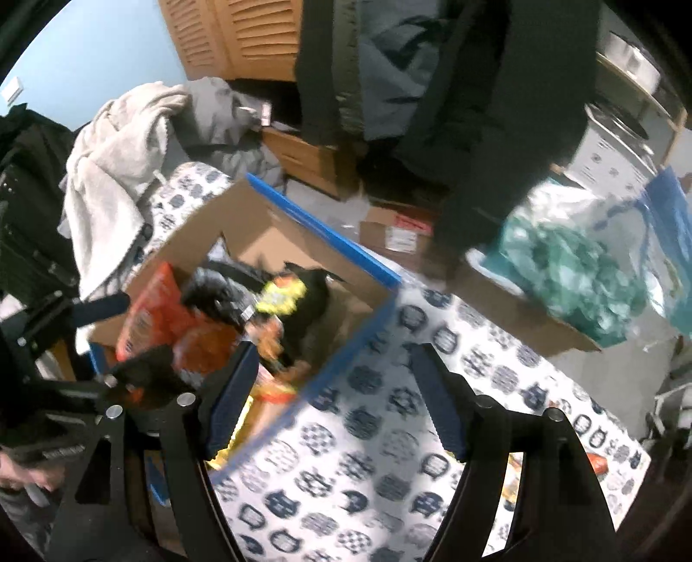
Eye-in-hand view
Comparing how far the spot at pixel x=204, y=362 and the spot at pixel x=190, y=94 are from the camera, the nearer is the spot at pixel x=204, y=362.
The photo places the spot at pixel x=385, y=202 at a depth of 28.9 inches.
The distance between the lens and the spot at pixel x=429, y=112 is 15.0 inches.
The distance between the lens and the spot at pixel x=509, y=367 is 10.3 inches.
